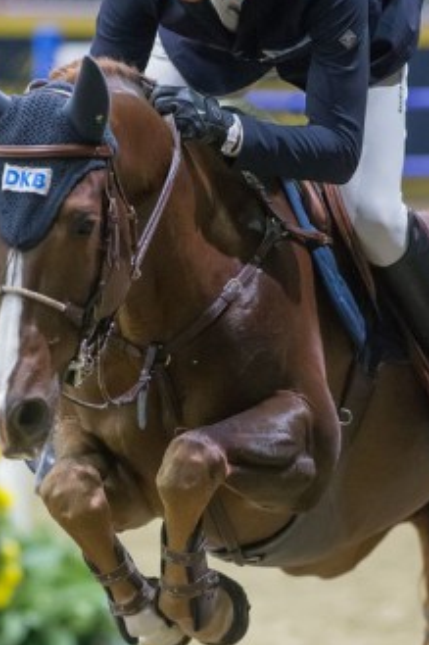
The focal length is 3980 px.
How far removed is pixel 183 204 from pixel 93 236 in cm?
70

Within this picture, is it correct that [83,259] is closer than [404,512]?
Yes

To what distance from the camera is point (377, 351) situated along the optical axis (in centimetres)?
829

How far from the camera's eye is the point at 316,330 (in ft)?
25.4

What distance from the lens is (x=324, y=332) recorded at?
803 centimetres

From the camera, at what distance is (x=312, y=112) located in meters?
7.32

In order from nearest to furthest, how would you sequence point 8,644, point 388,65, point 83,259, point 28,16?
point 83,259 < point 388,65 < point 8,644 < point 28,16

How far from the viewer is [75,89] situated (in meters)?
6.56

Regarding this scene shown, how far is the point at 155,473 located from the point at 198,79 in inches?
33.0

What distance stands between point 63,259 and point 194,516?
80cm

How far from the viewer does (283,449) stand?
23.9 ft

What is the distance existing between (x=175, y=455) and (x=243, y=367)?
423 millimetres

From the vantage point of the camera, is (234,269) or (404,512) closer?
(234,269)

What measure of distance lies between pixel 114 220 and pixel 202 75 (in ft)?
3.84

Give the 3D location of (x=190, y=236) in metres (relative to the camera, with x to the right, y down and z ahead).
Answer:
(-0.04, -0.16, 7.37)

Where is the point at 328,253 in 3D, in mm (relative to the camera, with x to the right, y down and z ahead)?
(227, -137, 7960)

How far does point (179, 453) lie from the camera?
23.2 feet

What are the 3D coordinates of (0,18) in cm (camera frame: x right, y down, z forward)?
(-159, -226, 2963)

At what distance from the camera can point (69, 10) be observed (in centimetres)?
2989

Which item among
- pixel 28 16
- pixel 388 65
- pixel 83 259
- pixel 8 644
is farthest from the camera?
pixel 28 16

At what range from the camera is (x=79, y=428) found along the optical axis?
25.0 feet

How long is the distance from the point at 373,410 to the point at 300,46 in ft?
3.90
